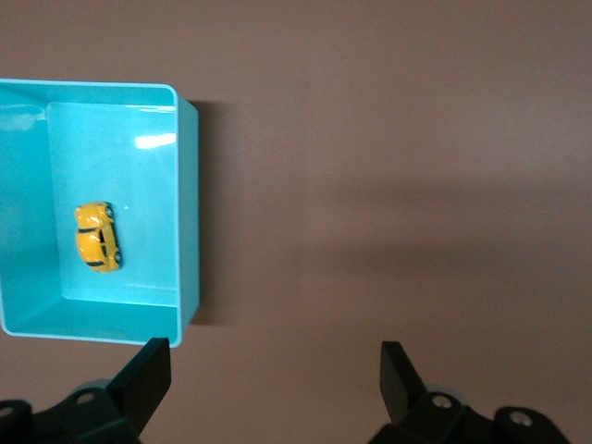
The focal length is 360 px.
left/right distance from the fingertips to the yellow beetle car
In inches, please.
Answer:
Left by 10.9 inches.
